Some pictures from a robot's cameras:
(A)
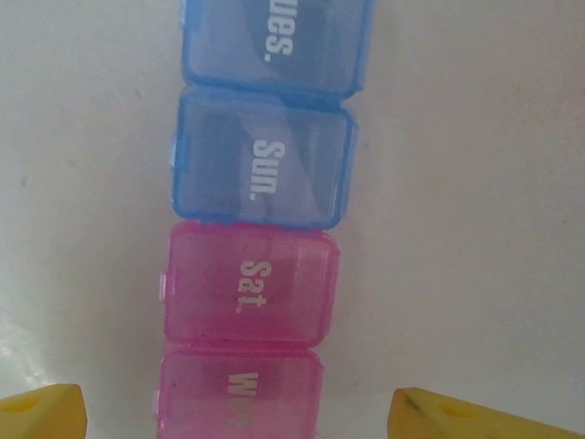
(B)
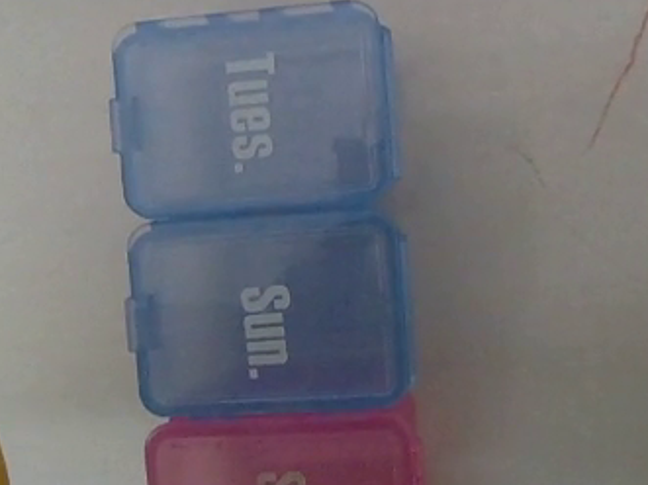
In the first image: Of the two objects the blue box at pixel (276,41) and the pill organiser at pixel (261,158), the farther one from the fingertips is the blue box.
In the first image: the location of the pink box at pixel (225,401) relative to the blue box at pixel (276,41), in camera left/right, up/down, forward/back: 1.1cm left, 8.0cm down and 1.7cm forward
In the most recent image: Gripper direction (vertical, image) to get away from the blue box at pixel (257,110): down.
